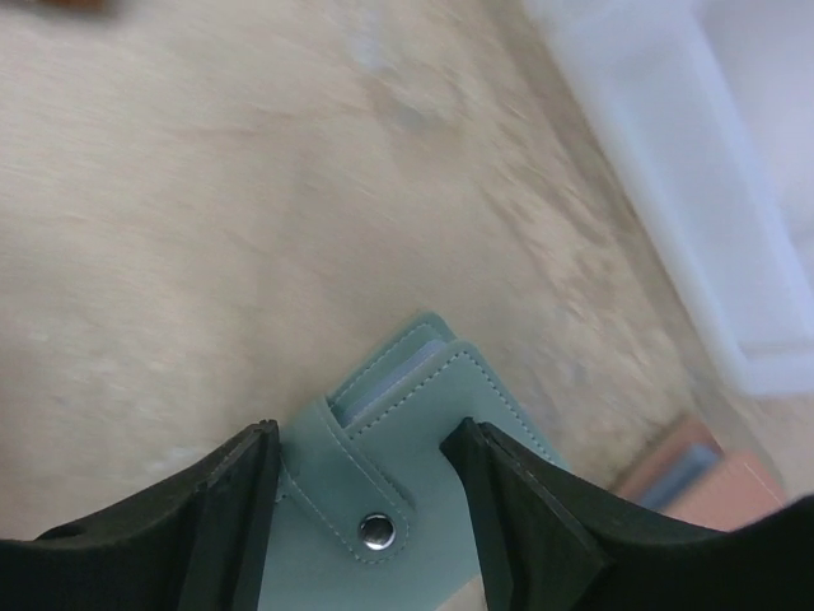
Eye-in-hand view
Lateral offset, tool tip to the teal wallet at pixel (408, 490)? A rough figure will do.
My estimate is 1 cm right.
